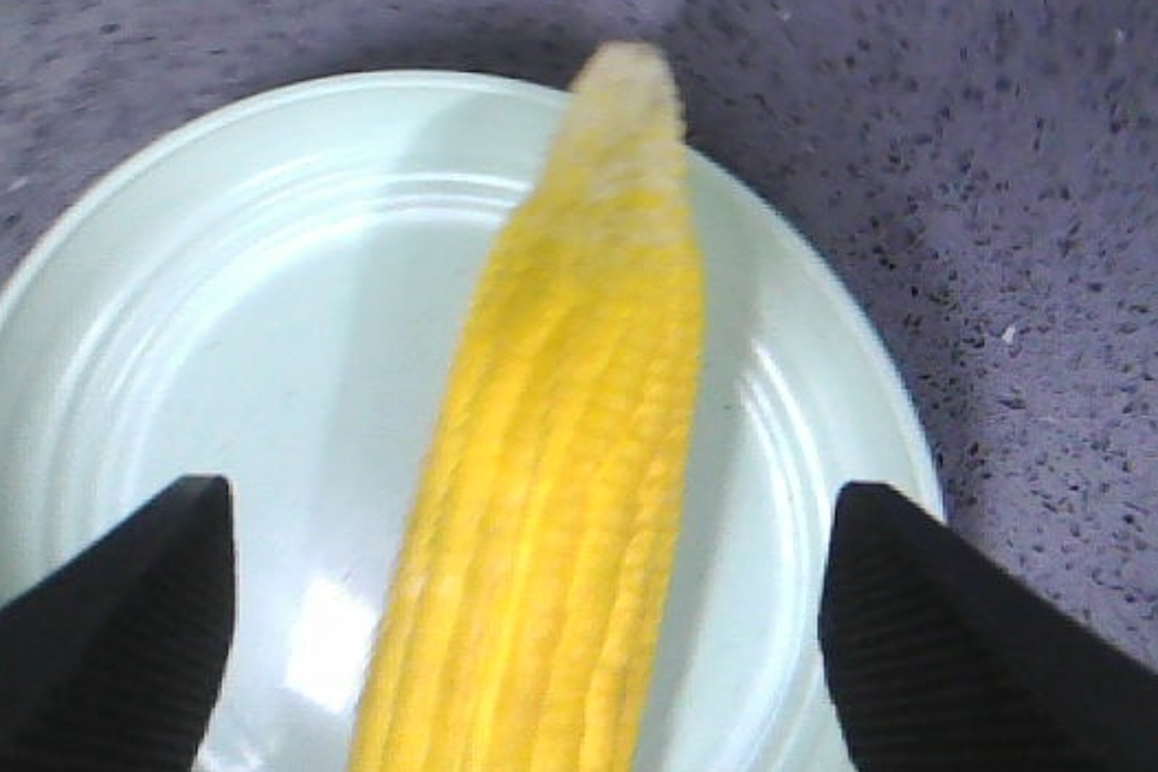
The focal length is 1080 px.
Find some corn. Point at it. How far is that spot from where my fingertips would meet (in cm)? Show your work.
Where the fingertips would meet: pixel (538, 555), depth ≈ 12.0 cm
Corn: pixel (517, 641), depth ≈ 16.8 cm
Ahead = object depth − fingertip depth = 16.8 − 12.0 = 4.8 cm
Right of the fingertips ≈ -0.3 cm
Down from the fingertips ≈ 2.5 cm
Total distance = √(ahead² + right² + down²) = √(4.8² + (-0.3)² + 2.5²) = 5.4 cm
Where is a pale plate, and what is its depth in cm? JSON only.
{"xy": [242, 311], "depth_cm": 23.2}
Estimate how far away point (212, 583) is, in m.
0.11
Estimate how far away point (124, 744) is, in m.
0.09
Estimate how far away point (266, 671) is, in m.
0.23
